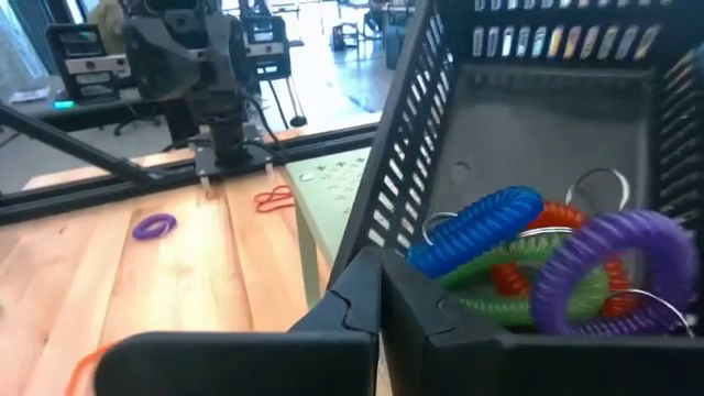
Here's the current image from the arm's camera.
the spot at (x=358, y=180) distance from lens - 245 mm
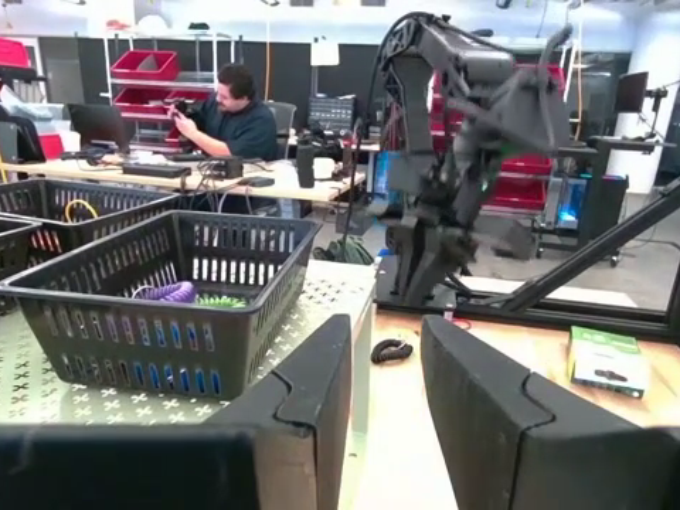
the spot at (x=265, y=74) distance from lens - 4802 mm
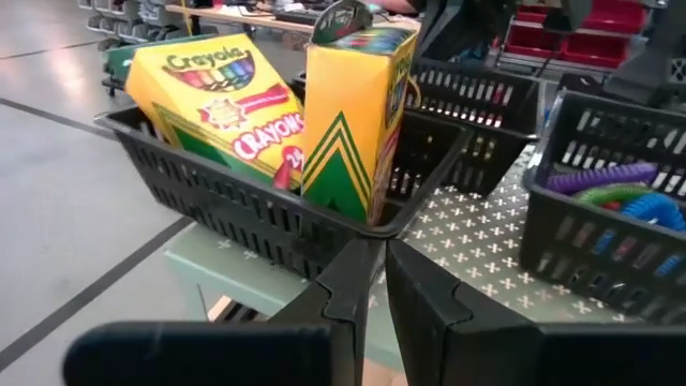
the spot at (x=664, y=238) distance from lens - 122 mm
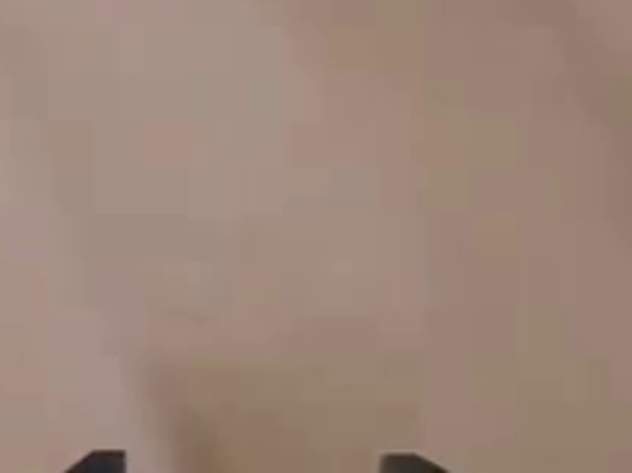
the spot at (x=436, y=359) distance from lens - 156 mm
